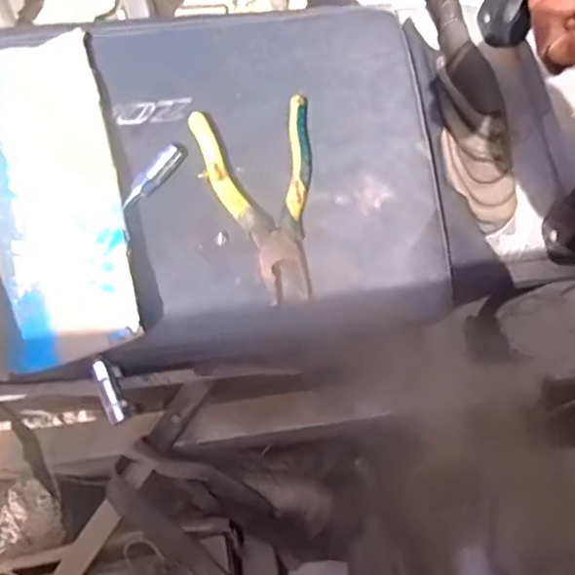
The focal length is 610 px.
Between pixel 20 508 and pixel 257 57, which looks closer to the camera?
pixel 257 57

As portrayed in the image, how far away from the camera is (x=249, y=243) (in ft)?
1.658

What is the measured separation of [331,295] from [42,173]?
0.891 ft

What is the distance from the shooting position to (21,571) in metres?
0.655

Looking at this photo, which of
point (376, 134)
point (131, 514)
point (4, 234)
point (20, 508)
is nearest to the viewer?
point (4, 234)

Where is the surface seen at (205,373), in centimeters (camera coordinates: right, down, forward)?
(-7.0, 7.4, 51.7)

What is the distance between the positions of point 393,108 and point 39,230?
0.329 meters

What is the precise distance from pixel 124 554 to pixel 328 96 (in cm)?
51.7

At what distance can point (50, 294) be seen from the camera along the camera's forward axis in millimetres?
487

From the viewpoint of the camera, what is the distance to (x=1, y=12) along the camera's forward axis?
3.402 feet

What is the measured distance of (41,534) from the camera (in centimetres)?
69.0

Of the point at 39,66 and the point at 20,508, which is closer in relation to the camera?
the point at 39,66

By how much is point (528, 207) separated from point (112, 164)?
0.390 m

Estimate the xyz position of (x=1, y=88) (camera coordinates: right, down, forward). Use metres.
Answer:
(-0.260, -0.181, 0.552)

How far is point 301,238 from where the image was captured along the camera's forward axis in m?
0.503

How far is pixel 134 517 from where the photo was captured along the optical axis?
0.615 metres

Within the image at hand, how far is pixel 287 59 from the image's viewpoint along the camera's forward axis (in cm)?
57.6

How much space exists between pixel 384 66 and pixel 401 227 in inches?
6.51

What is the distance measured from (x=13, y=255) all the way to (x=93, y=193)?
8.2cm

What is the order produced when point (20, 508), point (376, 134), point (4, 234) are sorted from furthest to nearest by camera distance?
point (20, 508) > point (376, 134) > point (4, 234)

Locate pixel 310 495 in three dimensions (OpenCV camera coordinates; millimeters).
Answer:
(26, 239, 698)

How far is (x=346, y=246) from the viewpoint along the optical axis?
0.506m

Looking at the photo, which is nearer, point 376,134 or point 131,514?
point 376,134
